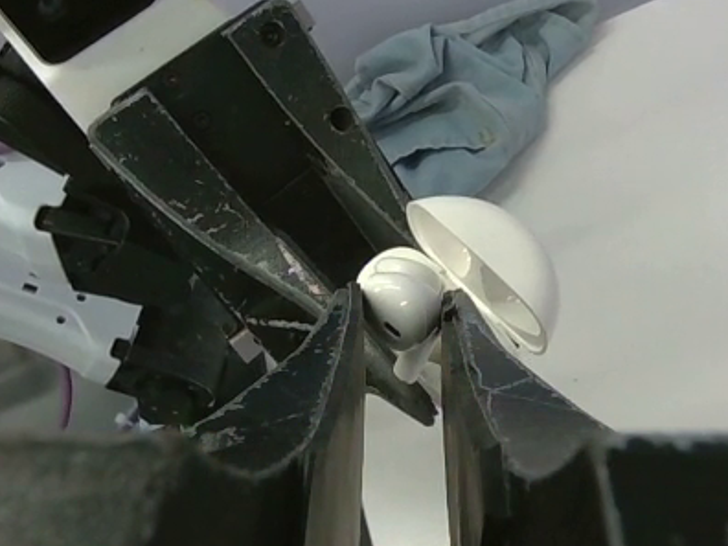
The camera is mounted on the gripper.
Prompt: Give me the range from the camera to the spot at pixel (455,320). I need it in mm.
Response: about 124 mm

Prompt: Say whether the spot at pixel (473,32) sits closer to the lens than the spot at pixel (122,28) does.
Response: nope

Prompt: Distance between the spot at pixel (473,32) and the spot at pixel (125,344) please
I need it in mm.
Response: about 434 mm

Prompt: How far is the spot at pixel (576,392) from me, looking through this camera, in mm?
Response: about 508 mm

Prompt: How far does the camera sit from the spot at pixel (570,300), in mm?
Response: about 548 mm

